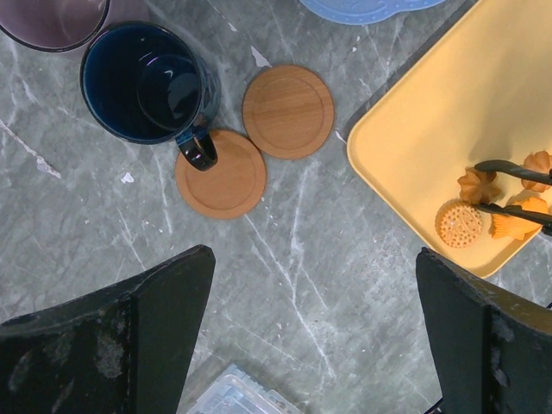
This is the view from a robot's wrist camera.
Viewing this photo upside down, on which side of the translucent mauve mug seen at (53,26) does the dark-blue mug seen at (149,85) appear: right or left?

left

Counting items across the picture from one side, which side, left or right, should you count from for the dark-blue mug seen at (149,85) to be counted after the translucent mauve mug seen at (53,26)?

left

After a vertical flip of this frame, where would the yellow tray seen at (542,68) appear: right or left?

right

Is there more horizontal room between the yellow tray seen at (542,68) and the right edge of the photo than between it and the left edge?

no

